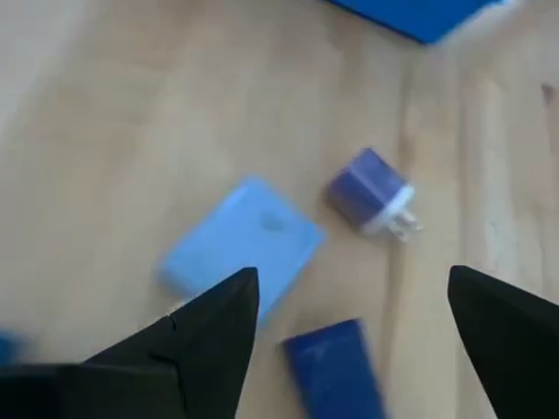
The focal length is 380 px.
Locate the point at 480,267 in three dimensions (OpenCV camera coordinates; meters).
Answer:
(0.122, 0.035, 0.217)

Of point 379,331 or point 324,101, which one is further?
point 324,101

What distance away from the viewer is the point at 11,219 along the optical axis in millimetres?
159

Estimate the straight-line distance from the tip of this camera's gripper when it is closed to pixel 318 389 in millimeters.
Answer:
69

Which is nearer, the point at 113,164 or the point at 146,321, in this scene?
the point at 146,321

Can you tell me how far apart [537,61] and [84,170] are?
1.220 feet

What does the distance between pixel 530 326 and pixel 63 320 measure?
156mm

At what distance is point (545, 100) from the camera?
0.994 ft

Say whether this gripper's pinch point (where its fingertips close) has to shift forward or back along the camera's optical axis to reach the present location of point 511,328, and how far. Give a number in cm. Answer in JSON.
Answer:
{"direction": "back", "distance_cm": 3.6}

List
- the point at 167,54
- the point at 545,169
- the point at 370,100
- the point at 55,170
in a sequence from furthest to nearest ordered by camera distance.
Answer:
1. the point at 545,169
2. the point at 370,100
3. the point at 167,54
4. the point at 55,170

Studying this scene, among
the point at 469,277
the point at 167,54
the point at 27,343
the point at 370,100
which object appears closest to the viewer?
the point at 469,277

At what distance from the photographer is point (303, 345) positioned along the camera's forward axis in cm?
15.9

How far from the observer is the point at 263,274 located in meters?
0.15

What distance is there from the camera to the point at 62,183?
0.17 meters

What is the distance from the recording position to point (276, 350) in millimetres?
168

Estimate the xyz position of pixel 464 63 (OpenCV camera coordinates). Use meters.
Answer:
(0.146, -0.116, 0.285)

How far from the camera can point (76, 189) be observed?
0.17 m

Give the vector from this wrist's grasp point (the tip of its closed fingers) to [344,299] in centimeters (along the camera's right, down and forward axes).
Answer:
(1.1, 2.5, 7.8)

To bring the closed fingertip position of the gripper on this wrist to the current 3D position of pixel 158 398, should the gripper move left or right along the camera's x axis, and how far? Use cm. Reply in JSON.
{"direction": "left", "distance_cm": 3.8}

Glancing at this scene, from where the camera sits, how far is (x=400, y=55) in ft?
0.87

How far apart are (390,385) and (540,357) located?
126mm

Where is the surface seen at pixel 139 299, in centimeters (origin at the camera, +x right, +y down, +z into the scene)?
(-5.7, 3.7, 16.1)

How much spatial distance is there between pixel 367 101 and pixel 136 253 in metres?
0.16

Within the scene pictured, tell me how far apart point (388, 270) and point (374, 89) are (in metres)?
0.12

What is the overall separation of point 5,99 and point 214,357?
0.541ft

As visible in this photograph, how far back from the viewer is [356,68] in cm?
24.7

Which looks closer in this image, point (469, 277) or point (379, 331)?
point (469, 277)
